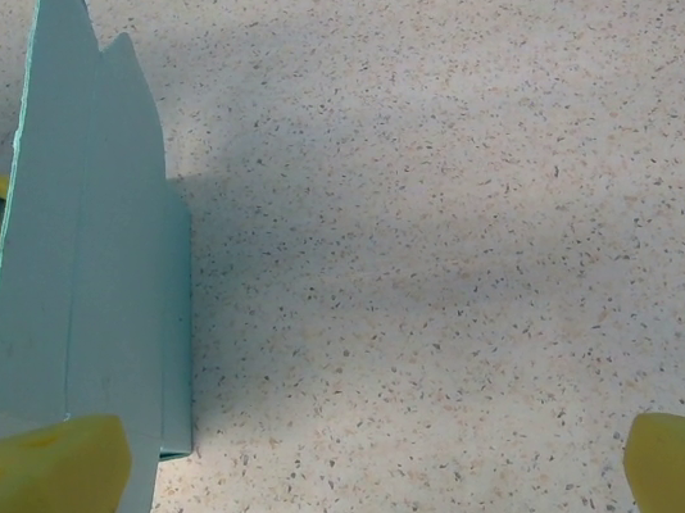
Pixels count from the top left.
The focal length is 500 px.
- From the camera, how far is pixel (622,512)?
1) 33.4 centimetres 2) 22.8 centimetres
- 2
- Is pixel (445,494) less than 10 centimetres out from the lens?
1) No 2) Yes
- 1
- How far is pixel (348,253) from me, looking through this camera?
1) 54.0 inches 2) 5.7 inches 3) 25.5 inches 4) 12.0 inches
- 4
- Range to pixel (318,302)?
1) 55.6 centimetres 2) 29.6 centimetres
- 2
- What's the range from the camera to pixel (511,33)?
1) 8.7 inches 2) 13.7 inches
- 2
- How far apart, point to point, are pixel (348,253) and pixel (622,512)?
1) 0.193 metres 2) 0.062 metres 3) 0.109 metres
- 1
